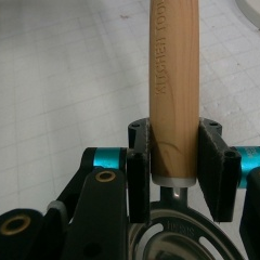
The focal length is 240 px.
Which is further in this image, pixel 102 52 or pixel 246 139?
pixel 102 52

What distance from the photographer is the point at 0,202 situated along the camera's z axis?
16.0 cm

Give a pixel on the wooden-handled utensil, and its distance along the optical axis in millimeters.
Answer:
(173, 76), 83 millimeters

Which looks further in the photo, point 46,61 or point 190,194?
point 46,61

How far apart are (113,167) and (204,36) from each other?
19.1 centimetres

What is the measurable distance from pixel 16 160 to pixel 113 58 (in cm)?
11.7

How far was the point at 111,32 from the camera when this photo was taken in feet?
0.788

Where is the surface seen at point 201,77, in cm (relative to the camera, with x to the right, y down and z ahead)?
(5.9, -4.4, 19.1)

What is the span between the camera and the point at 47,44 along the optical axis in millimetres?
242

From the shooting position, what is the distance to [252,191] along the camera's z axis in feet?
0.207

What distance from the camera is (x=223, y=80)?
0.186 meters

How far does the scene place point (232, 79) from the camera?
0.609 ft

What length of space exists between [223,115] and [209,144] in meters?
0.104

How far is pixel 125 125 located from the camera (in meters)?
0.177

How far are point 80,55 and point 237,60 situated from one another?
14.3 cm

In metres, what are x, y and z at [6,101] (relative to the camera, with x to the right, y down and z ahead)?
(-0.105, -0.025, 0.209)

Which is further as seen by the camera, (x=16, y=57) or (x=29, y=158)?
(x=16, y=57)

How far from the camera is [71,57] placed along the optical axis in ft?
0.748
